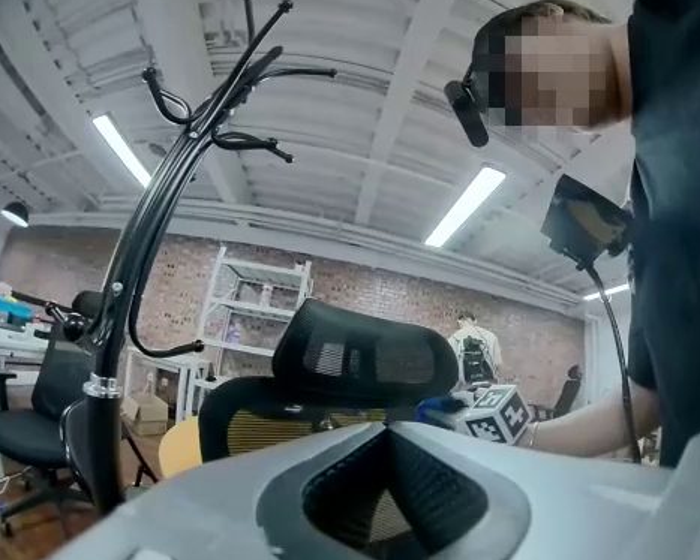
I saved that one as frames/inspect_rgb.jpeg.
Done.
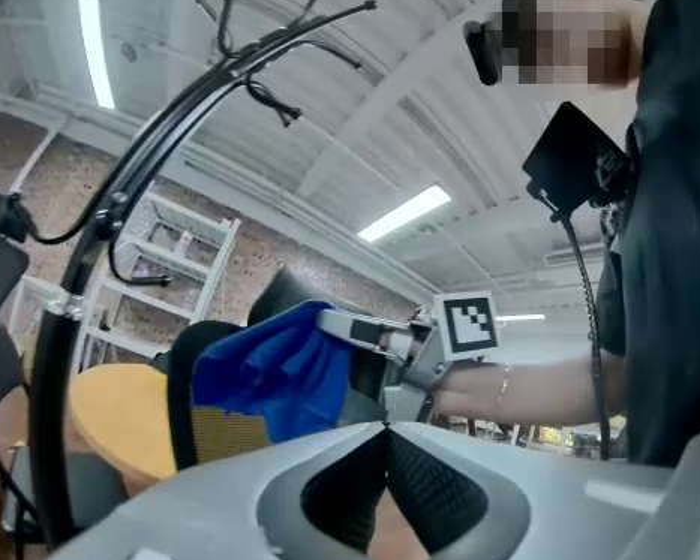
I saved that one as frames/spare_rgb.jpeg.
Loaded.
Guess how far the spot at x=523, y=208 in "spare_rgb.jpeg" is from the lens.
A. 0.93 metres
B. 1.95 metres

B

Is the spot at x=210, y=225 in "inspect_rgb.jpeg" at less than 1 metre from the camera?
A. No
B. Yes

A

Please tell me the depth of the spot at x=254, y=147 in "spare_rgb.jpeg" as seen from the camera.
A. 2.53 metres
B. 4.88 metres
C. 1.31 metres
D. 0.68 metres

A

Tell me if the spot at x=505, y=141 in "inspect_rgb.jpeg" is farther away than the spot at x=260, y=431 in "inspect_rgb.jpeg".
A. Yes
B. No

A

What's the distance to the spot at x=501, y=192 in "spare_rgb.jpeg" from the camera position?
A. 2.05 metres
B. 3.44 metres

A

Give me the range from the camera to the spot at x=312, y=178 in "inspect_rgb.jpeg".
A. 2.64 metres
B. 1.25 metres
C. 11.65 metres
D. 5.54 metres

A

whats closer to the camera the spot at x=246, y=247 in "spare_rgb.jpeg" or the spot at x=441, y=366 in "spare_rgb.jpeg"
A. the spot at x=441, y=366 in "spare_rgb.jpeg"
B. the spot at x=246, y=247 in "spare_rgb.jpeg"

A

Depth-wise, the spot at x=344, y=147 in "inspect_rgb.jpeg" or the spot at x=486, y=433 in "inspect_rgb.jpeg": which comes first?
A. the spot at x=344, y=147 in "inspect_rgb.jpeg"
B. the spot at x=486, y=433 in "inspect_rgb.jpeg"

B

